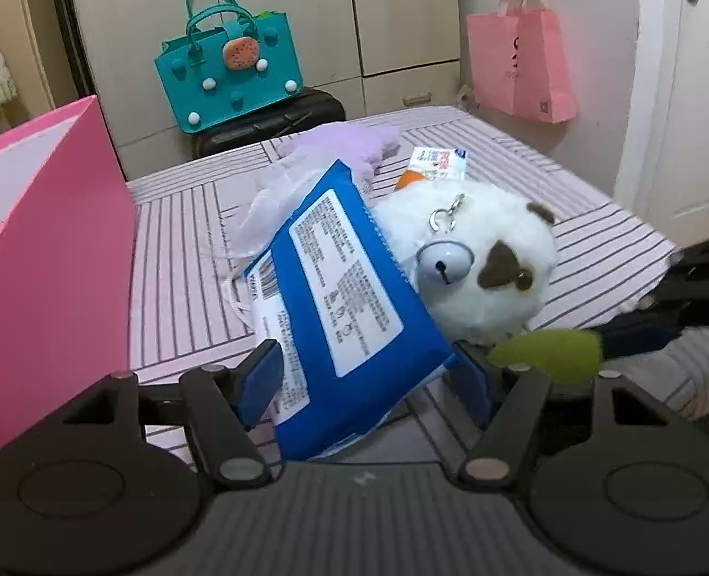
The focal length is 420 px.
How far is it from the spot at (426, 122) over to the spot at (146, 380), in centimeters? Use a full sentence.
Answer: The estimated distance from the spot at (146, 380) to the spot at (426, 122) is 35.5 cm.
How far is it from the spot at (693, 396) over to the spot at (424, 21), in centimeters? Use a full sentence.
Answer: The estimated distance from the spot at (424, 21) to the spot at (693, 396) is 120.8 cm.
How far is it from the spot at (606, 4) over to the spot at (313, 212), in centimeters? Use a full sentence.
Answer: The estimated distance from the spot at (313, 212) to the spot at (606, 4) is 83.5 cm.
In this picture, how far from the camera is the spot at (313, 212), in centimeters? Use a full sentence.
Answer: Measured from the camera, the spot at (313, 212) is 18.6 cm away.
